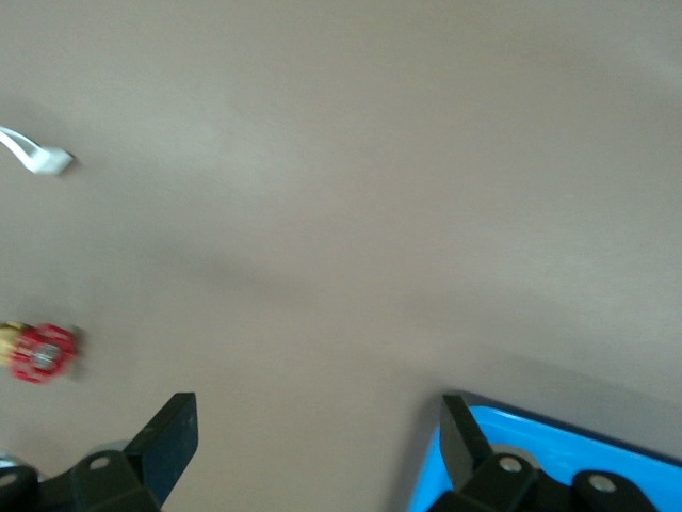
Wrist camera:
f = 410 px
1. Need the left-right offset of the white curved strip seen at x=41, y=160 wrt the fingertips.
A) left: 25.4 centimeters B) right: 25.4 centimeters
A
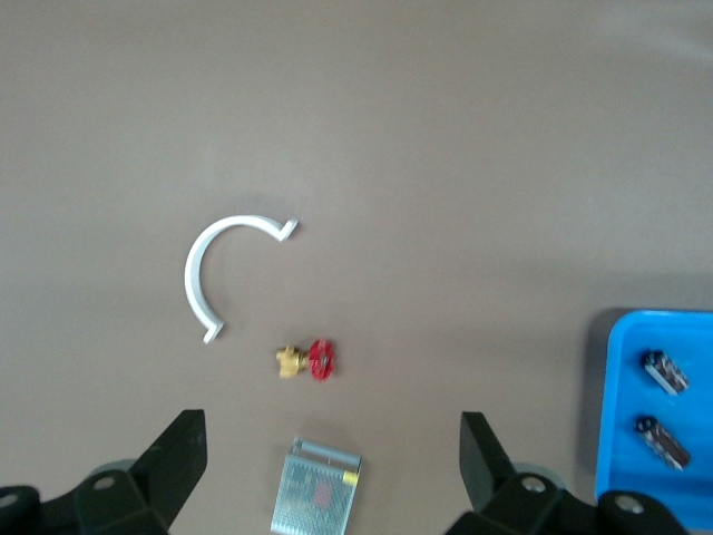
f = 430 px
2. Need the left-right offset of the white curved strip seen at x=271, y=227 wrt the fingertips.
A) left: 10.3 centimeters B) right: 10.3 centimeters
A
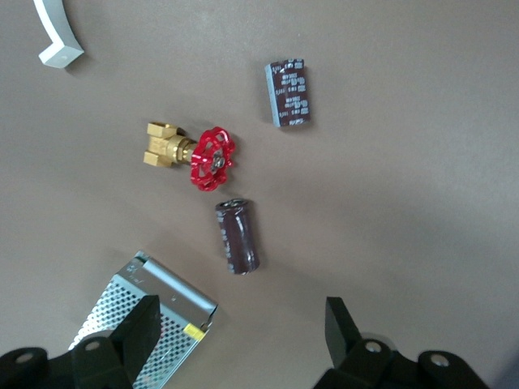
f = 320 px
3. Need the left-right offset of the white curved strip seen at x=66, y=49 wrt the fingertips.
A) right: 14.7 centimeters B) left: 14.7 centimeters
B
